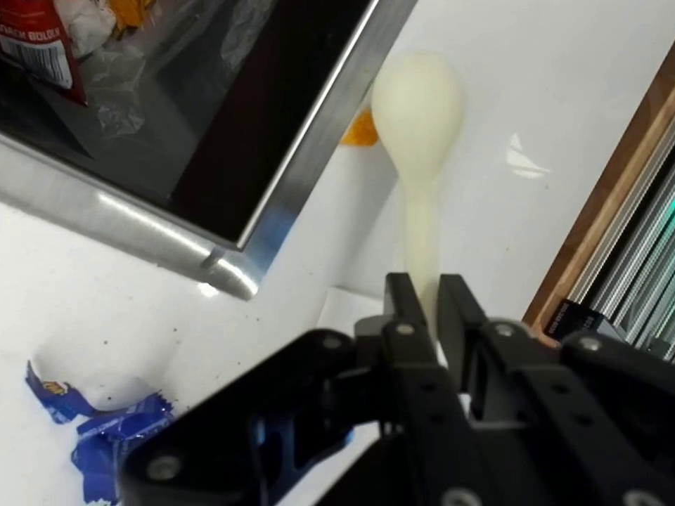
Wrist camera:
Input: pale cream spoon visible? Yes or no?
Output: Yes
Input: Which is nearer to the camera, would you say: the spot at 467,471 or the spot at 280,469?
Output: The spot at 467,471
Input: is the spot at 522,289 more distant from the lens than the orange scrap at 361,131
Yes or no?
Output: Yes
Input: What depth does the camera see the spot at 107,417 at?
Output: 17.5 cm
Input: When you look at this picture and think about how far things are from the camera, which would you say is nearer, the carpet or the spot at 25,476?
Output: Not in this picture
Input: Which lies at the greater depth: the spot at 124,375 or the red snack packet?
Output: The red snack packet
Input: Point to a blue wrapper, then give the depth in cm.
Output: 121,428, 18.3 cm
